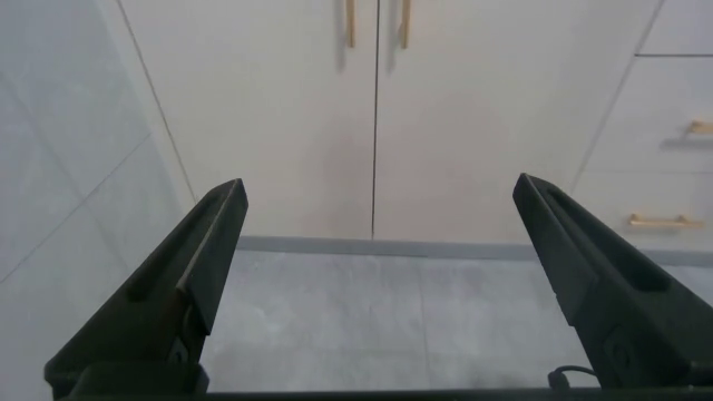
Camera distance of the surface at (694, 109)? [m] 0.612 m
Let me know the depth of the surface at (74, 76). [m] 0.497 m
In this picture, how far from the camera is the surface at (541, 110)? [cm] 61.9 cm
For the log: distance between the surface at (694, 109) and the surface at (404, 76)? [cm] 51.0 cm
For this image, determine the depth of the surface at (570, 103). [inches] 23.9 in
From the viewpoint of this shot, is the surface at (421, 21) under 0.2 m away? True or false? false
